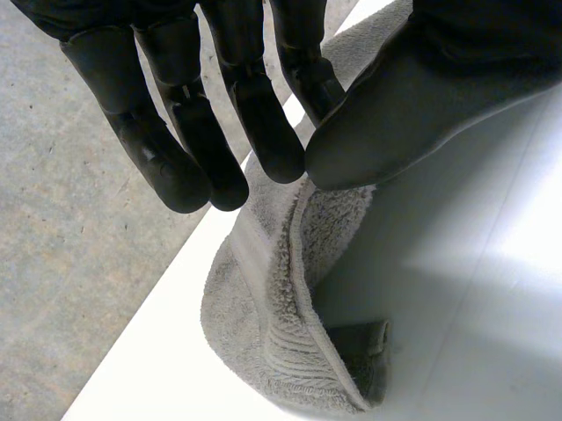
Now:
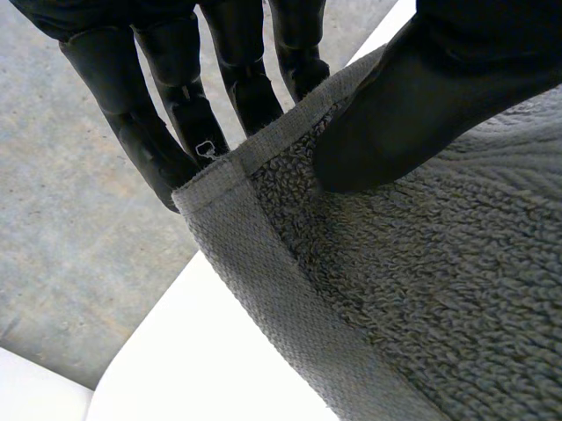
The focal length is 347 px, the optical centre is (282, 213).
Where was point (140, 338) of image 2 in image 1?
[84, 400]
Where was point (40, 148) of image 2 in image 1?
out of view
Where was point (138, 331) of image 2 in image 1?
[83, 393]
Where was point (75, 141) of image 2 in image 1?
[15, 227]
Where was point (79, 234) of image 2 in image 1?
[22, 309]
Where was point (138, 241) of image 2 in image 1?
[79, 309]
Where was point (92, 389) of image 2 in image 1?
out of view
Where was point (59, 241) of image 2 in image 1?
[1, 318]
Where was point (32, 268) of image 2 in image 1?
out of view
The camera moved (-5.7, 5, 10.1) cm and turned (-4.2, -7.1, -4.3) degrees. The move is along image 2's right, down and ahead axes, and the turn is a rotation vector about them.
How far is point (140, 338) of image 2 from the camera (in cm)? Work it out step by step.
Same point in image 1: (84, 400)
Lens distortion: small
Corrected for the turn = (84, 400) rotated by (4.2, 7.1, 4.3) degrees = (132, 346)
Disparity in x = 132 - 140 = -8 px, too small to triangulate
Estimated depth ≈ 47.7 cm
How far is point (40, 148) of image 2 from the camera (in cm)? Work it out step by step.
Same point in image 1: out of view, so can't triangulate
Estimated depth ≈ 44.8 cm
